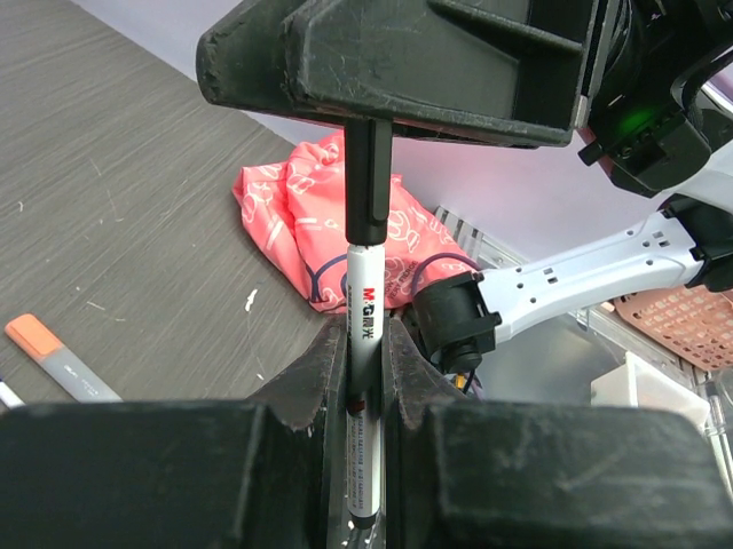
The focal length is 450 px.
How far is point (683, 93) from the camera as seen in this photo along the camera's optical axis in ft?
0.691

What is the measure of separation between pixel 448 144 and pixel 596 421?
2.233 feet

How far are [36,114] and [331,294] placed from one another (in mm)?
408

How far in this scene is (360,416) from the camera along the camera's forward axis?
0.130 meters

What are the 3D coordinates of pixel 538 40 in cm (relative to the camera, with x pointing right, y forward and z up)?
(4.2, 10.8, 5.8)

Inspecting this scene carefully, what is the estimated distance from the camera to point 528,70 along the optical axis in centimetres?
11.7

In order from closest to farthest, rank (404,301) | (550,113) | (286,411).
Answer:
1. (286,411)
2. (550,113)
3. (404,301)

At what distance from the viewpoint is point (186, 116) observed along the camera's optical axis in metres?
0.626

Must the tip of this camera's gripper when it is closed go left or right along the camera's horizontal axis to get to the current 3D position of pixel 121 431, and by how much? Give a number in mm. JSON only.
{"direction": "left", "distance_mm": 16}

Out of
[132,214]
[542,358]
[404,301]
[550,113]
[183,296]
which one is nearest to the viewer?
[550,113]

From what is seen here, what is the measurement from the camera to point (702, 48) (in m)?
0.200

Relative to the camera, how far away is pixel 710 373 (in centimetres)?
78.0

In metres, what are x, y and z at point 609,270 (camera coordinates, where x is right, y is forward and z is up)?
(0.224, 0.411, 0.006)

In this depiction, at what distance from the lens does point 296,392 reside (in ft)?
0.278

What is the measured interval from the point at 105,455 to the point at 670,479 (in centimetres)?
4.1

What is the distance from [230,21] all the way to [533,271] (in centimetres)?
39.4

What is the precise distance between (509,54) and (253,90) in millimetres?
65

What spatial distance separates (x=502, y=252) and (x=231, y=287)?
0.456 meters

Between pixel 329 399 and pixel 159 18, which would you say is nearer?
pixel 329 399

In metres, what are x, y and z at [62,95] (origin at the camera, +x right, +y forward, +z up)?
(-0.381, 0.555, 0.227)

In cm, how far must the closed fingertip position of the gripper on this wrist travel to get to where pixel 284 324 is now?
36.7

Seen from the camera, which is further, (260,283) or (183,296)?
(260,283)

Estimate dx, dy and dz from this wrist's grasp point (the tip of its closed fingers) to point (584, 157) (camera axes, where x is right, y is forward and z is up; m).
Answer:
(0.123, 0.097, 0.083)

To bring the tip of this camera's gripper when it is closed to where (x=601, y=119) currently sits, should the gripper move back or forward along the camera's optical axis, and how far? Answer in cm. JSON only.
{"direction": "forward", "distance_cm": 8.0}

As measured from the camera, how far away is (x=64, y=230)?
1.495ft

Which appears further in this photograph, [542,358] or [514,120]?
[542,358]

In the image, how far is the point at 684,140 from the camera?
0.718ft
